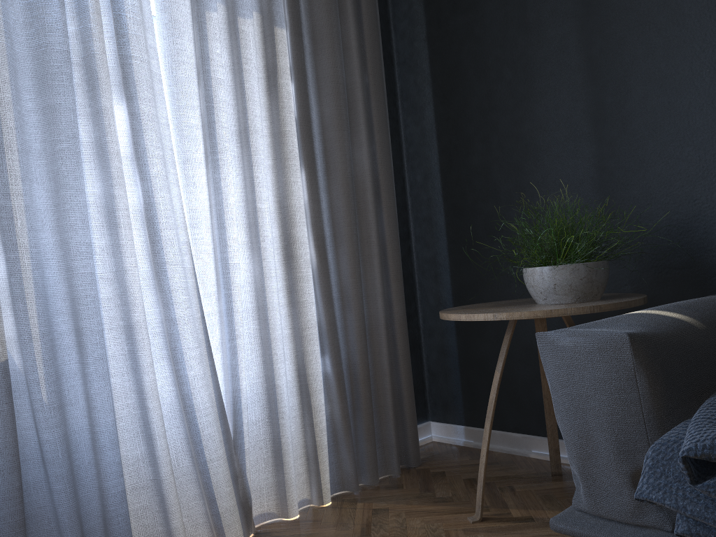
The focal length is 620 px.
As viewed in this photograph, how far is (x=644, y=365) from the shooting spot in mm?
1145

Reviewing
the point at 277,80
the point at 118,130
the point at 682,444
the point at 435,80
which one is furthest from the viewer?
the point at 435,80

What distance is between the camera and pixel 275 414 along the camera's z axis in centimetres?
194

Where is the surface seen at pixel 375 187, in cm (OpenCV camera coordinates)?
(7, -35, 235)

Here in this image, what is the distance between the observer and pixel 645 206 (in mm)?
1977

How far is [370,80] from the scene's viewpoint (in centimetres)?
232

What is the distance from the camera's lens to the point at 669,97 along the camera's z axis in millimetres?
1901

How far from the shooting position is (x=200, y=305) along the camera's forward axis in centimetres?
180

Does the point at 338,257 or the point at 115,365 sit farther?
the point at 338,257

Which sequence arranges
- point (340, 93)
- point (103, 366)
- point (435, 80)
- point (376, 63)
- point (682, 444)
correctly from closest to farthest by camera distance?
point (682, 444) < point (103, 366) < point (340, 93) < point (376, 63) < point (435, 80)

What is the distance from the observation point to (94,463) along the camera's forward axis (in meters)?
1.57

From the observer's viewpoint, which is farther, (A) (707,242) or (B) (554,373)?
(A) (707,242)

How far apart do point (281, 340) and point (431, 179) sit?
105 cm

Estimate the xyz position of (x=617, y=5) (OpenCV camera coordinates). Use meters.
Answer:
(0.84, -0.88, 2.00)

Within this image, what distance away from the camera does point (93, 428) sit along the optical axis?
1.55 m

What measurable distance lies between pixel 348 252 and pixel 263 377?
0.53m

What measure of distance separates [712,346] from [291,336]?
1.22m

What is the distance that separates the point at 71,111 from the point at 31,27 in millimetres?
230

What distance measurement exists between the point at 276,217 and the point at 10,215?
803 millimetres

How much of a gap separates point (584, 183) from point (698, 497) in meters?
1.34

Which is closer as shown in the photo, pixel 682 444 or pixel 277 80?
pixel 682 444

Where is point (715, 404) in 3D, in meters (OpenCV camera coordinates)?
(0.63, 0.22, 1.10)

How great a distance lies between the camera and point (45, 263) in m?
1.54
